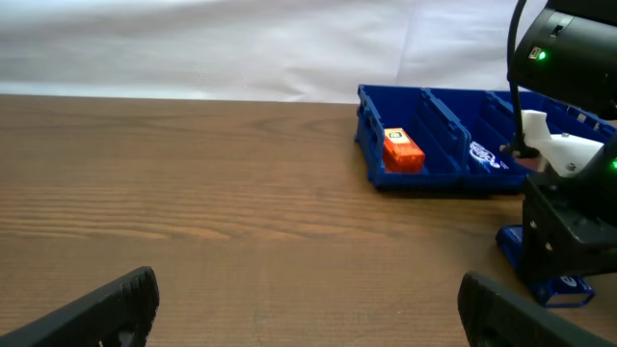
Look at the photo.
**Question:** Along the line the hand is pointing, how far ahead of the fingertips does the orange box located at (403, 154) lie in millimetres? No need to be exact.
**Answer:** 281

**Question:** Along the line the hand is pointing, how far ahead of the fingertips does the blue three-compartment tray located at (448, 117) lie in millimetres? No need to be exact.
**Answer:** 310

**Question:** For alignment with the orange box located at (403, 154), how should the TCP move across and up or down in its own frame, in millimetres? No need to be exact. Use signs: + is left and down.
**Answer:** -103, 72

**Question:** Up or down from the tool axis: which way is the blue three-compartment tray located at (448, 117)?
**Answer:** down

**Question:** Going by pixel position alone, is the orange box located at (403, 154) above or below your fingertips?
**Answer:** above

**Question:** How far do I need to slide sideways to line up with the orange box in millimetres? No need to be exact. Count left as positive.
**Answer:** -103

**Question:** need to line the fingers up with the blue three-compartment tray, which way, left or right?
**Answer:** right

